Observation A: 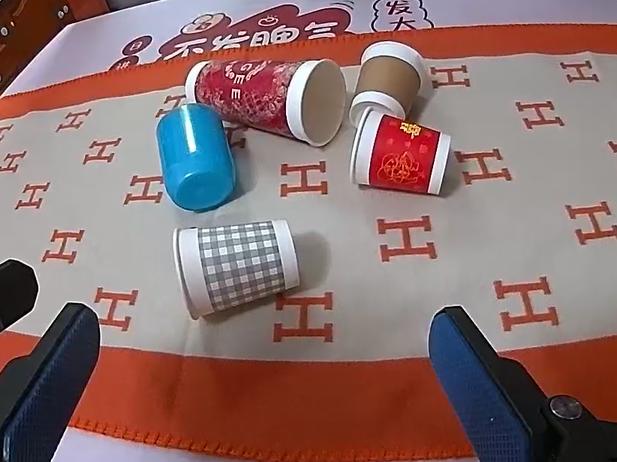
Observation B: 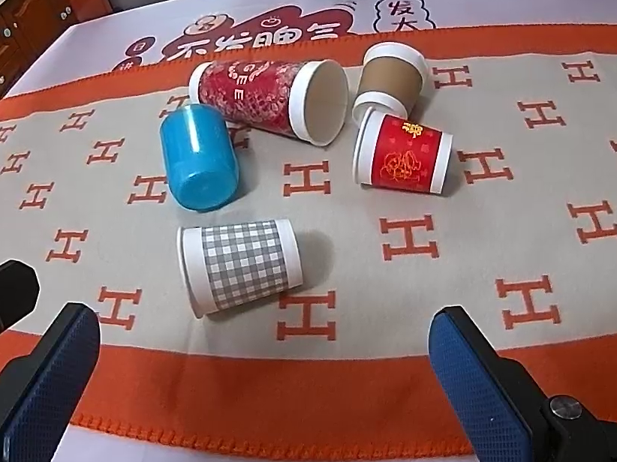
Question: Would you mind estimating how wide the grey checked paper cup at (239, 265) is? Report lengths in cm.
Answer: 6.2

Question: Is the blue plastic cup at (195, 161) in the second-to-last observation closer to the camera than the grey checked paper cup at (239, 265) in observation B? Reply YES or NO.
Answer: NO

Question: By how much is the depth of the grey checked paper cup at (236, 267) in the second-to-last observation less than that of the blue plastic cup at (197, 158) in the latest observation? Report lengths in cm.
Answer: 10.0

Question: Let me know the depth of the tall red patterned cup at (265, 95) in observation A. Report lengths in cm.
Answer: 44.7

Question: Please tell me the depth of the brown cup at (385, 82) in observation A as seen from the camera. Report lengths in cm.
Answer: 43.4

